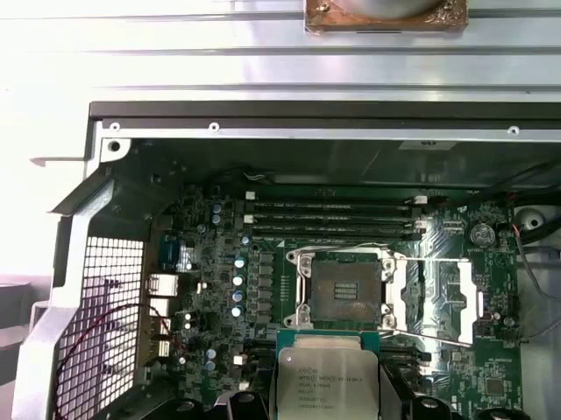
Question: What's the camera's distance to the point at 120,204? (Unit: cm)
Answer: The camera is separated from the point at 120,204 by 20 cm.

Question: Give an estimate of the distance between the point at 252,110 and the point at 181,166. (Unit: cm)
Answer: The point at 252,110 and the point at 181,166 are 11 cm apart.

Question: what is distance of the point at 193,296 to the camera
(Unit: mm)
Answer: In camera coordinates, the point at 193,296 has a depth of 304 mm.

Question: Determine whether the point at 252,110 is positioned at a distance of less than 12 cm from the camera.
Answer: no

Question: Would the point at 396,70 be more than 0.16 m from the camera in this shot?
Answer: yes

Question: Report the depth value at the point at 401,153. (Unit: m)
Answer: The point at 401,153 lies at roughly 0.20 m from the camera.

